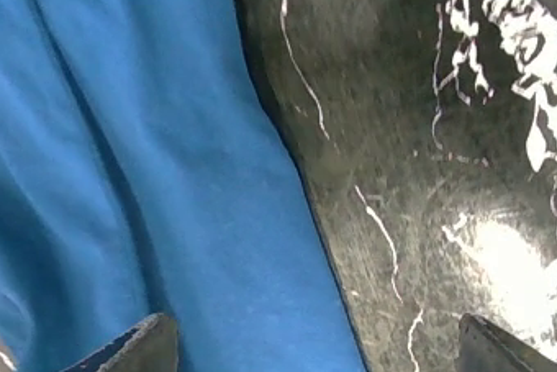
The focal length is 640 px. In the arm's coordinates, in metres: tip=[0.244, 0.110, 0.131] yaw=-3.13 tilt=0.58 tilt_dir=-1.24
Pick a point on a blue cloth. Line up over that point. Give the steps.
Blue cloth: at (13, 12)
Going straight down, the gripper lands at: (374, 203)
Gap right in the image ≈ -0.140 m
Gap up in the image ≈ 0.075 m
Image right, in the arm's axes = (cos(yaw), sin(yaw)) = (cos(-3.13), sin(-3.13)) = (-1.000, -0.012)
Image up, in the arm's axes = (-sin(yaw), cos(yaw)) = (0.012, -1.000)
Move = gap right × image right + gap up × image up = -0.140 × (-1.000, -0.012) + 0.075 × (0.012, -1.000) = (0.141, -0.073) m
Goal = tip + move = (0.244, 0.110) + (0.141, -0.073) = (0.385, 0.037) m
Distance to move = √(0.141² + (-0.073)²) = 0.159 m
Lined up before the move (within 0.02 m)? 0.159 ≥ 0.02, so no
